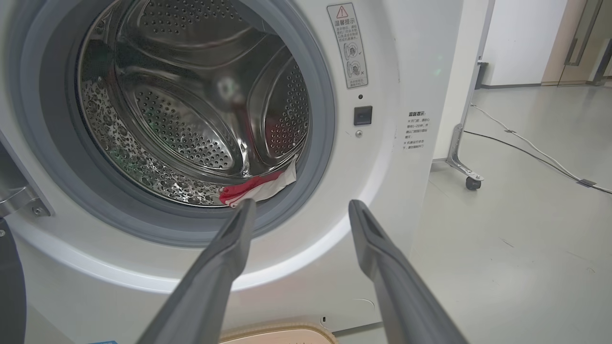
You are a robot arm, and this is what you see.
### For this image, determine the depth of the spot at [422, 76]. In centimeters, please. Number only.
23.9

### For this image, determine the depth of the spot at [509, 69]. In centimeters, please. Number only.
264.9

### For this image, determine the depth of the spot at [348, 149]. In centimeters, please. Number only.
28.1

